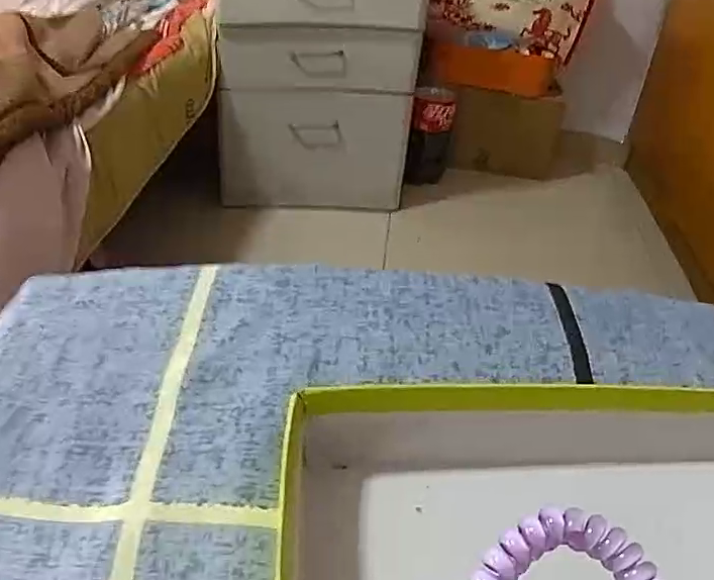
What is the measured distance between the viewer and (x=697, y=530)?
16.9cm

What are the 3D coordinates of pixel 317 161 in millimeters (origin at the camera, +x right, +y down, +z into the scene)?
(-86, -265, 1259)

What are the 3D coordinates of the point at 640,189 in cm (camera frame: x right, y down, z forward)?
(72.4, -29.5, 151.2)

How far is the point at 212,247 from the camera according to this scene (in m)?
1.21

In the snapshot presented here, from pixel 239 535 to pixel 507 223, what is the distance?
1233mm

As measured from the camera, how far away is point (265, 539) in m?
0.17

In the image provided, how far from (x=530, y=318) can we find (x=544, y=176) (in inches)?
53.27

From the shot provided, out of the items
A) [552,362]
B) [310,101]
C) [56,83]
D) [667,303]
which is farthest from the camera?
[310,101]

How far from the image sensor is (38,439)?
196mm

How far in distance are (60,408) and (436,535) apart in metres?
0.14

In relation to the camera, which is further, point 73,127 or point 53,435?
point 73,127

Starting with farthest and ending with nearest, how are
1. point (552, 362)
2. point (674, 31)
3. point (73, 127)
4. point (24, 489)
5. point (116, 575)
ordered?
point (674, 31) > point (73, 127) > point (552, 362) > point (24, 489) > point (116, 575)

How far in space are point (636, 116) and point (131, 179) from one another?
1297 millimetres

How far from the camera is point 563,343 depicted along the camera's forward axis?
0.24 metres

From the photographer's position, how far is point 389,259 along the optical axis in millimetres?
1195

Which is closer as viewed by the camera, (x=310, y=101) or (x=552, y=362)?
(x=552, y=362)

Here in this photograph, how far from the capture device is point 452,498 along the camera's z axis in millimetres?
181

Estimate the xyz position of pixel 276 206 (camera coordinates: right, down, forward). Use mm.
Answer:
(-175, -182, 1322)

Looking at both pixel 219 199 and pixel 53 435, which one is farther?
pixel 219 199

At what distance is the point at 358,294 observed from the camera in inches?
10.25

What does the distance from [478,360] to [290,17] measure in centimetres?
100.9

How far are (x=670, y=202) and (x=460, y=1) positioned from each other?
67.1 cm

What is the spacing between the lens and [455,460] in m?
0.19
